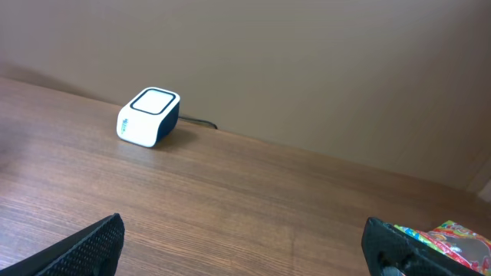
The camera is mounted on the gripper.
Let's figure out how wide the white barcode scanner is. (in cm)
10.9
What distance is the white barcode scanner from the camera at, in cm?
48.1
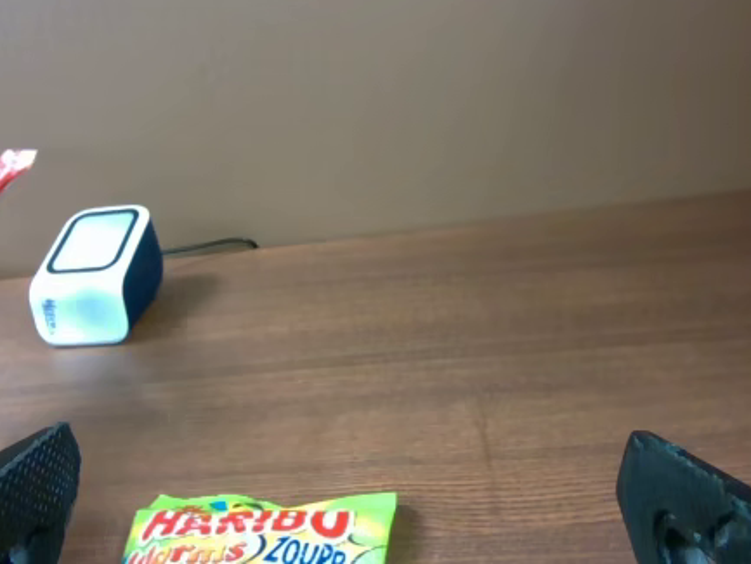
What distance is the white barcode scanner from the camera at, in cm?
48.1
